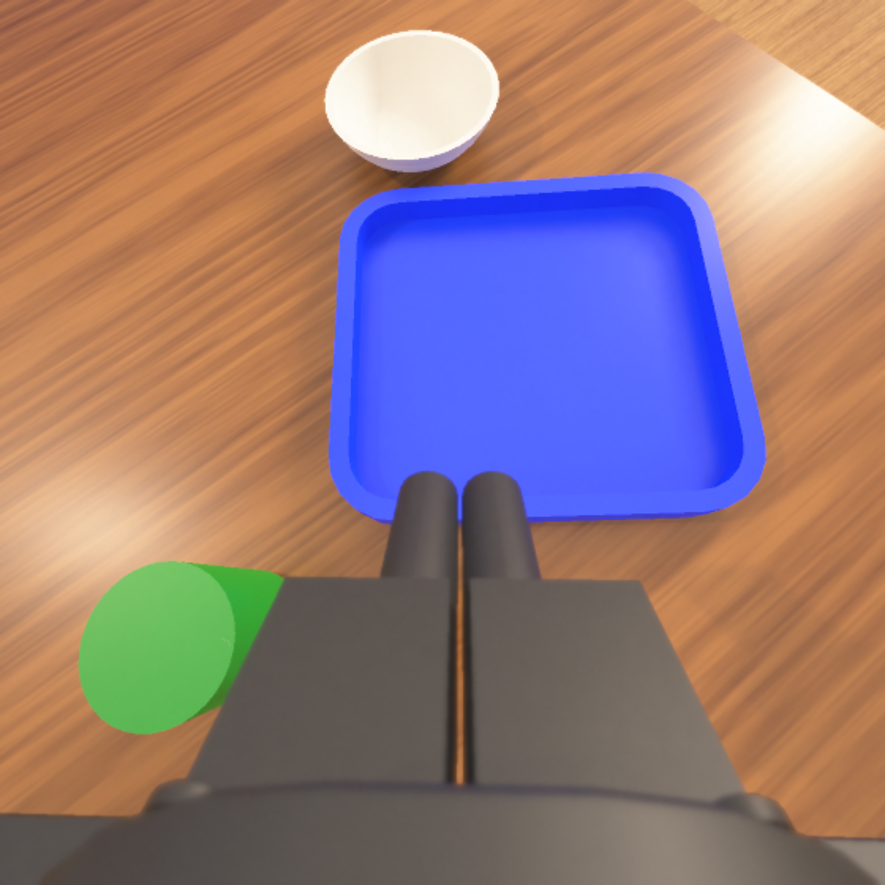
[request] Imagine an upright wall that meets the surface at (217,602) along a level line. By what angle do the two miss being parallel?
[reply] 90 deg
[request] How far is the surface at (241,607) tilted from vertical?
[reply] 0 deg
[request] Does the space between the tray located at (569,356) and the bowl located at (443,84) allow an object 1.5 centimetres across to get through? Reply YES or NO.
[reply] NO
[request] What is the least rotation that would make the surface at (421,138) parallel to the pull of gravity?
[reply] 90 deg
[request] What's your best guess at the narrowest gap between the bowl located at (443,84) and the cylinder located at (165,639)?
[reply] 18.2 centimetres
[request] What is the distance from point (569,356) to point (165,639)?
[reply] 17.2 centimetres
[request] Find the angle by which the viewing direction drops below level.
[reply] 72 deg
